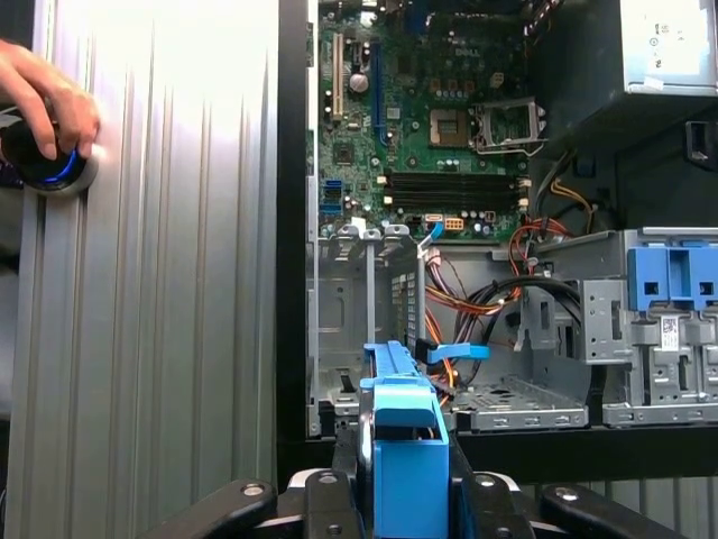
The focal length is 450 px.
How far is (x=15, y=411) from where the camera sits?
421mm

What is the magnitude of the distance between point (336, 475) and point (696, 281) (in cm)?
32.2

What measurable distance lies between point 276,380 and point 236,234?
218 mm

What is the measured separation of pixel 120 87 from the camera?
0.46 meters

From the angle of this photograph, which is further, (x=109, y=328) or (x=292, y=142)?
(x=109, y=328)

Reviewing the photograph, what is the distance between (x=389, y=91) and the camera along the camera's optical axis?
0.46 meters

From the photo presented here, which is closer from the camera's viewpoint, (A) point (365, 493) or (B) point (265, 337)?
(A) point (365, 493)

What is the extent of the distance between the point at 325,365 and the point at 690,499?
0.41m

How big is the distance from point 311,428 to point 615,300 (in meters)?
0.23

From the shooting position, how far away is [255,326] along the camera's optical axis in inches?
17.77

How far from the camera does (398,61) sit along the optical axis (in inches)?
18.22

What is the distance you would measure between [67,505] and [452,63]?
58.5 cm

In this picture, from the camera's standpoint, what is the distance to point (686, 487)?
466mm

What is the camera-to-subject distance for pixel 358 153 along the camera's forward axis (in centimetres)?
45.4

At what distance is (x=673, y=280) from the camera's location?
12.44 inches

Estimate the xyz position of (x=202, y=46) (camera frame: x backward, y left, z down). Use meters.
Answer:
(-0.464, 0.165, -0.241)

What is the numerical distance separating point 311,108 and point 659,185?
0.34 m

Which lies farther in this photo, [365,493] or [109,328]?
[109,328]

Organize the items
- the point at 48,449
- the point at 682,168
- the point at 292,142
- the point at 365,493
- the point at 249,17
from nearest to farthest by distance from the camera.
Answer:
the point at 365,493 → the point at 292,142 → the point at 682,168 → the point at 48,449 → the point at 249,17

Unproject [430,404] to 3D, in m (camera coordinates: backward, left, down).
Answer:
(-0.127, -0.020, 0.037)

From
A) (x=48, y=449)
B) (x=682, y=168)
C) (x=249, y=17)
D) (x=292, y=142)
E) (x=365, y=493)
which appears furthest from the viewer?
(x=249, y=17)

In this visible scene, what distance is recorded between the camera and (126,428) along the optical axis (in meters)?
0.43

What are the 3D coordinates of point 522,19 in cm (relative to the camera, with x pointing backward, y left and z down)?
(-46.5, -17.3, -27.0)
